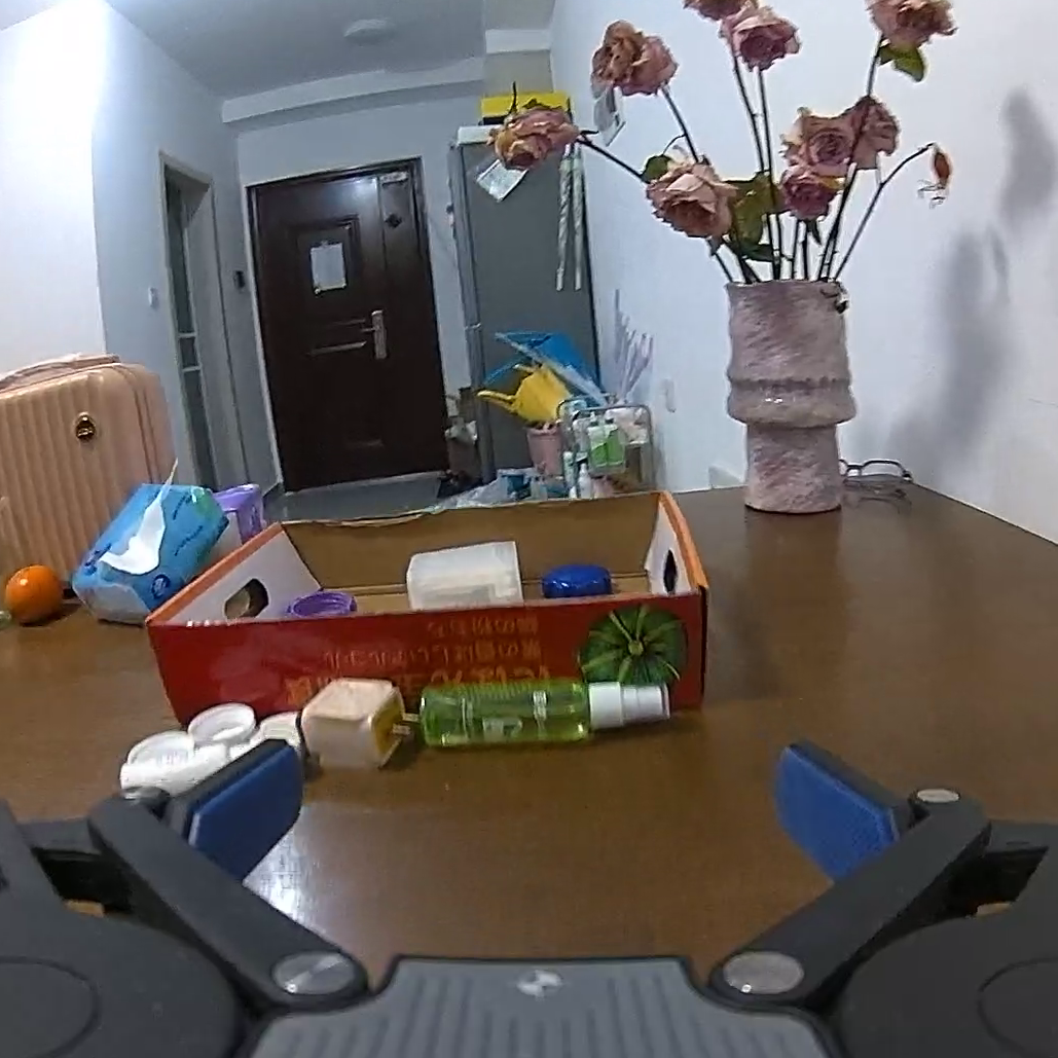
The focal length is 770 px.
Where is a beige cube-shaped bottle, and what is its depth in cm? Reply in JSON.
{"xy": [354, 722], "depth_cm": 37.9}
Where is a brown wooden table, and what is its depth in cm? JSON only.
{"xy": [900, 649], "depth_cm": 45.6}
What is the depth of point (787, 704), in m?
0.411
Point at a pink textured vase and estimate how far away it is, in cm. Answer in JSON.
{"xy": [790, 403], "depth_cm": 72.2}
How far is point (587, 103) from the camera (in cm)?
263.6
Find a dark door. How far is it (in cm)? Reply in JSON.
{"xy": [344, 320], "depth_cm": 479.7}
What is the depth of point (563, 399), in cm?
280.1
